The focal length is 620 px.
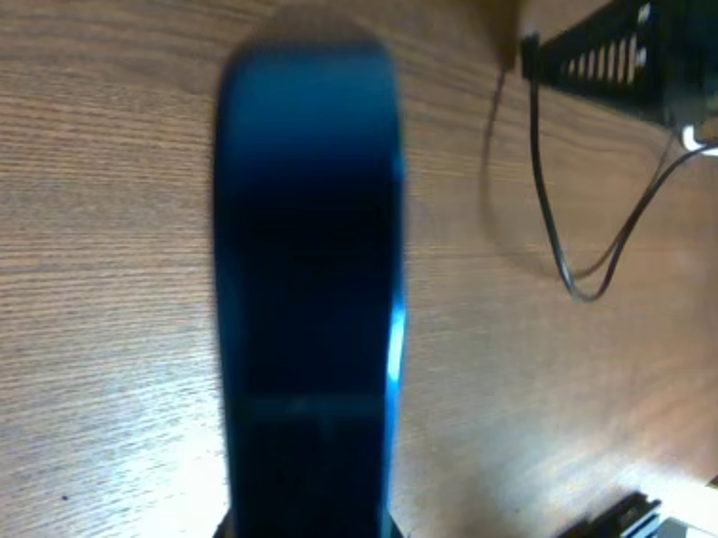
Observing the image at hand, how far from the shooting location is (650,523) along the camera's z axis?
0.599m

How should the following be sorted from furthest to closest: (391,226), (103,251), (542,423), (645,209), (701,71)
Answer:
(645,209) > (542,423) > (701,71) > (103,251) > (391,226)

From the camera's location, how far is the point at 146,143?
210 mm

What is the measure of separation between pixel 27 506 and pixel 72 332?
6.1 centimetres

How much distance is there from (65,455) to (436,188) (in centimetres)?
21.3

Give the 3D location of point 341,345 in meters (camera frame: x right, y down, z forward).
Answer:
(-0.001, 0.006, 0.048)

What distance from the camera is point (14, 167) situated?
180 mm

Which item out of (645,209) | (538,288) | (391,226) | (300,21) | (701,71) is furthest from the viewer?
(645,209)

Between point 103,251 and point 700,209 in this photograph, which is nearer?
point 103,251

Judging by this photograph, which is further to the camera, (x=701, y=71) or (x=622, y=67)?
(x=622, y=67)

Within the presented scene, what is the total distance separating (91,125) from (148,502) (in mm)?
141

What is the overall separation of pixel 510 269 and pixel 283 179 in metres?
0.356

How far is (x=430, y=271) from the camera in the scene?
13.05 inches

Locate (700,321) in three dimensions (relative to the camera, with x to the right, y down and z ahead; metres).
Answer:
(0.353, 0.054, 0.663)

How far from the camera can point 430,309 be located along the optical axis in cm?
33.6

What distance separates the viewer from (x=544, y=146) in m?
0.393

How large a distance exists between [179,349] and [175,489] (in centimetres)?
5.8

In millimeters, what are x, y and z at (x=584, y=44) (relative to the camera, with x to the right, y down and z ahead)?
(113, -113, 320)

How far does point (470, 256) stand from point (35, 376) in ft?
0.779

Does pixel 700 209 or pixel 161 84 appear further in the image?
pixel 700 209

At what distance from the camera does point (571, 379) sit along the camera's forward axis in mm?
471

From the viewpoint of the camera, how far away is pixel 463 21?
32.0 centimetres

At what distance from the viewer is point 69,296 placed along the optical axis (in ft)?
0.648
